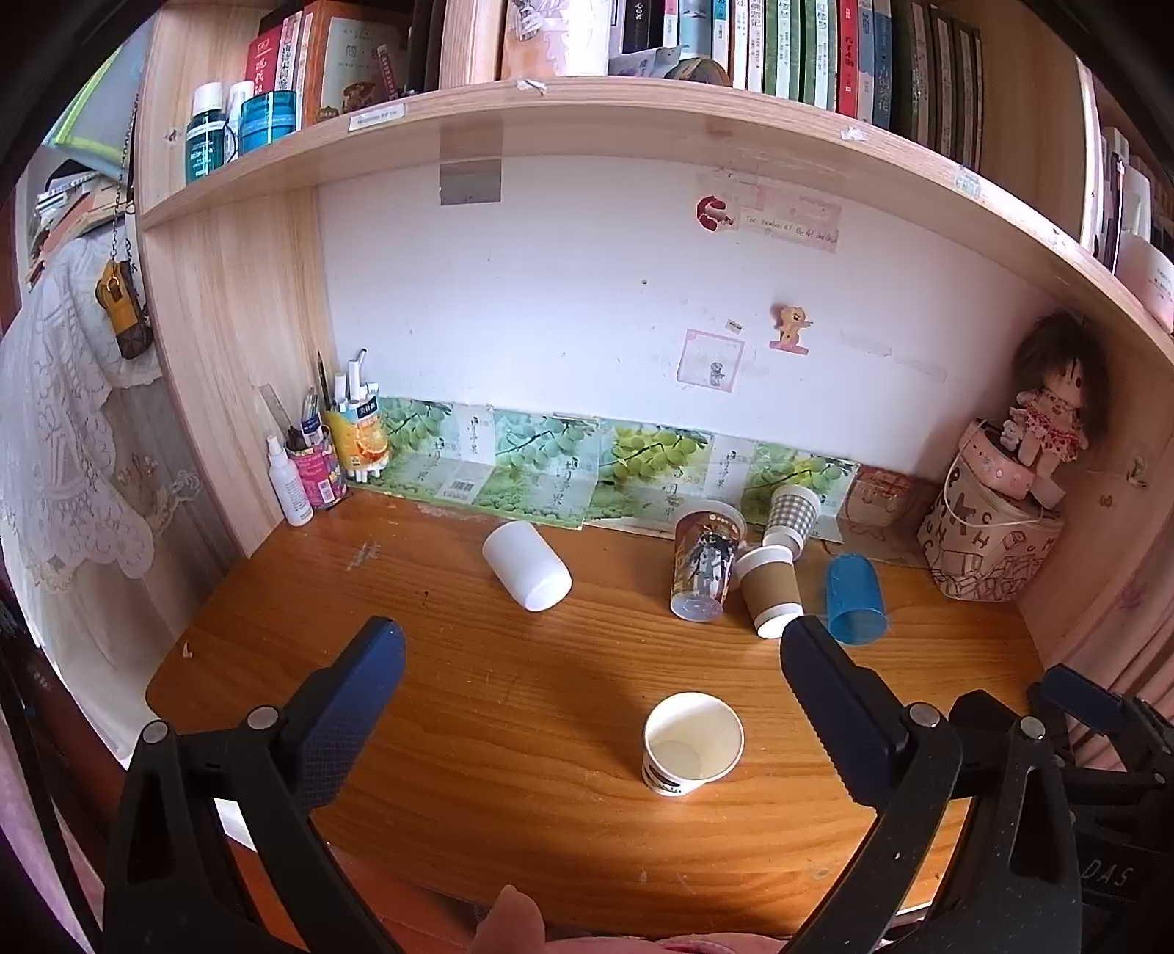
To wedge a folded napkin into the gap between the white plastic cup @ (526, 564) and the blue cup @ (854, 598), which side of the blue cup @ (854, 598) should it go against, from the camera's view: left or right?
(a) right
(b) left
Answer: (b) left
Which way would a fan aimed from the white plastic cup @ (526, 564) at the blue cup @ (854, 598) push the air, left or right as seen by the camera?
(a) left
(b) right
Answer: (b) right
